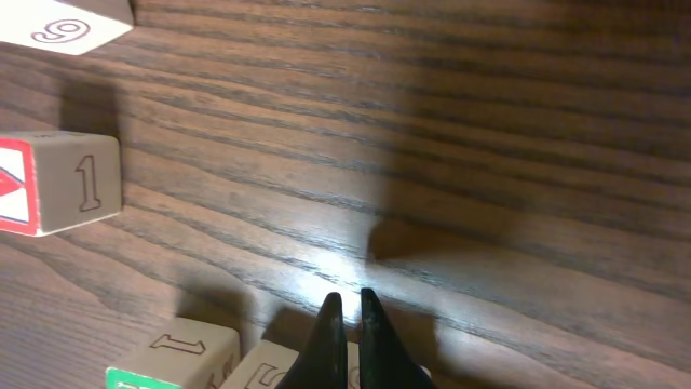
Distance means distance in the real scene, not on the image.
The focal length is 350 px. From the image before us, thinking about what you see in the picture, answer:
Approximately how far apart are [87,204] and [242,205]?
5.3cm

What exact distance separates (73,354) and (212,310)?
3.21 inches

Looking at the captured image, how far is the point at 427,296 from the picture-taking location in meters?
0.109

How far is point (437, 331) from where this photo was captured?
110 mm

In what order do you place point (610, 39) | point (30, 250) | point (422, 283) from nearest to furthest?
point (610, 39), point (422, 283), point (30, 250)

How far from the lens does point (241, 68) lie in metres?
0.111

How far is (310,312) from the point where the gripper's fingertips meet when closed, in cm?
2.9

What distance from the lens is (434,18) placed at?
3.70 inches

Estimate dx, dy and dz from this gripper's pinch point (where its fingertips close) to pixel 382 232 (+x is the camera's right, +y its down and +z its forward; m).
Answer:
(0.013, -0.022, 0.014)

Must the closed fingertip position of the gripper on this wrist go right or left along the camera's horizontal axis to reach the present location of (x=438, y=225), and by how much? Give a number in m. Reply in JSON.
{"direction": "right", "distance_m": 0.029}

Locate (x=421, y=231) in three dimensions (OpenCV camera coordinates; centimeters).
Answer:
(2.4, 1.2, 10.6)

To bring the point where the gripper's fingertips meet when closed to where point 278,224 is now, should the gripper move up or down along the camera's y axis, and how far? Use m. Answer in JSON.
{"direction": "up", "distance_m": 0.024}

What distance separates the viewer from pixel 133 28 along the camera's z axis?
4.66 inches

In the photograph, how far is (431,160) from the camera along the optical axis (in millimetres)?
101

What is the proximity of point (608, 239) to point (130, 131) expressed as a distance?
15.6cm

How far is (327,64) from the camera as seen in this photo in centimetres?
10.4

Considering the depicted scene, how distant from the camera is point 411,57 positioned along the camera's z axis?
0.097 m

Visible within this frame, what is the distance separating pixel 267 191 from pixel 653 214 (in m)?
0.109

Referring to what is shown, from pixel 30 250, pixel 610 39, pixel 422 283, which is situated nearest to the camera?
pixel 610 39

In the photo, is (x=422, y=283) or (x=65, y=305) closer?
(x=422, y=283)

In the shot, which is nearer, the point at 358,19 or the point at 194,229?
the point at 358,19

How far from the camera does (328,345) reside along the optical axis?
6.7 centimetres

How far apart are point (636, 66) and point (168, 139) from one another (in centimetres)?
13.8

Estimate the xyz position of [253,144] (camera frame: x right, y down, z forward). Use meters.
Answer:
(-0.029, -0.016, 0.115)

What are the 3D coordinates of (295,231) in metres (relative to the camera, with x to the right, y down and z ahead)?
(-0.015, 0.013, 0.117)

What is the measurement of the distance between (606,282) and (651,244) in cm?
1.5

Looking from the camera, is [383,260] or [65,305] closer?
[383,260]
